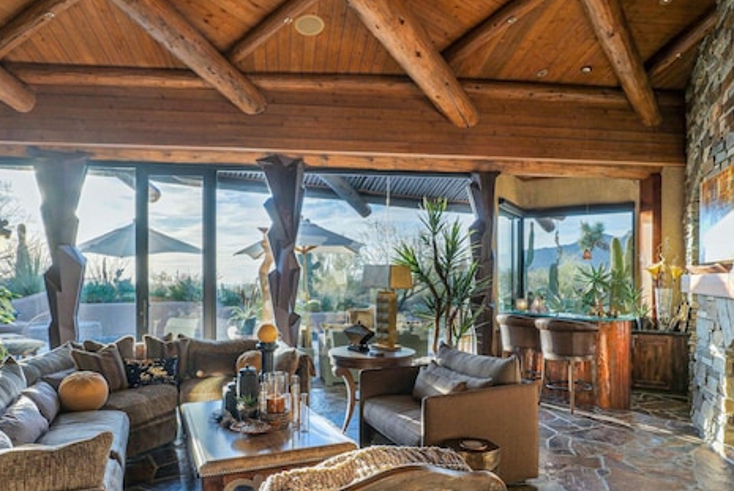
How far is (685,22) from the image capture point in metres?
5.62

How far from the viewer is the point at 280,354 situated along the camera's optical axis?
4.64 m

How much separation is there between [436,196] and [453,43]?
2.36m

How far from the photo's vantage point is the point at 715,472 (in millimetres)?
3906

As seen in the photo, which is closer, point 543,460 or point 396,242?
point 543,460

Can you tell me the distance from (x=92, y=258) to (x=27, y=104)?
1748 millimetres

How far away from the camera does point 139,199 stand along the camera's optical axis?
6.03m

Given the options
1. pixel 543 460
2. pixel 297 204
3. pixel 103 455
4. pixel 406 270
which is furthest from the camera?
pixel 297 204

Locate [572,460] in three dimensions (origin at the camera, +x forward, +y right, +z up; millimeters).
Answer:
(4100, 1621, -1708)

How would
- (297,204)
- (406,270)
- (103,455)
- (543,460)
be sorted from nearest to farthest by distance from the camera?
1. (103,455)
2. (543,460)
3. (406,270)
4. (297,204)

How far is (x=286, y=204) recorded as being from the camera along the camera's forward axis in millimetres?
6046

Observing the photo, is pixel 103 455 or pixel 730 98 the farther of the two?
pixel 730 98

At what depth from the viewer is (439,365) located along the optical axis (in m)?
4.05

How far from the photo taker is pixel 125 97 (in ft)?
17.9

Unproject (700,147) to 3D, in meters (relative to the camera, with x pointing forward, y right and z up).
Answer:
(5.84, 3.57, 1.04)

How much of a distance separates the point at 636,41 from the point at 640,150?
4.01ft

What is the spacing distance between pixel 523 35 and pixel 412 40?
148 cm

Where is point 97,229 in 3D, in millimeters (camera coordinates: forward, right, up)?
(5912, -3141, 178)

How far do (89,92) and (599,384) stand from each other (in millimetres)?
6273

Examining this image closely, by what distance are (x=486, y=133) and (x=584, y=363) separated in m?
2.91

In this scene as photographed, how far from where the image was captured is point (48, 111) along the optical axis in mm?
5269

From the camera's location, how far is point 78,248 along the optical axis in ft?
18.8

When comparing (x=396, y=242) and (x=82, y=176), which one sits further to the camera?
(x=396, y=242)
